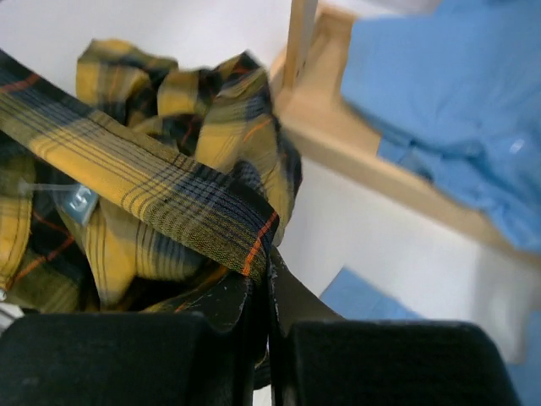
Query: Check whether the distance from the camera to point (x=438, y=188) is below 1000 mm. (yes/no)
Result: Yes
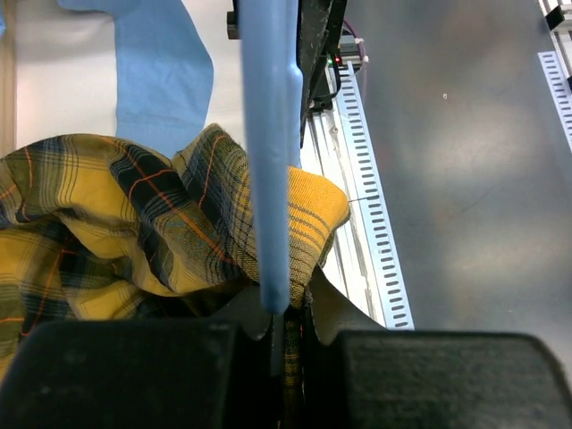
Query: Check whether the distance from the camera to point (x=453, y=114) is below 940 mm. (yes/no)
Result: Yes
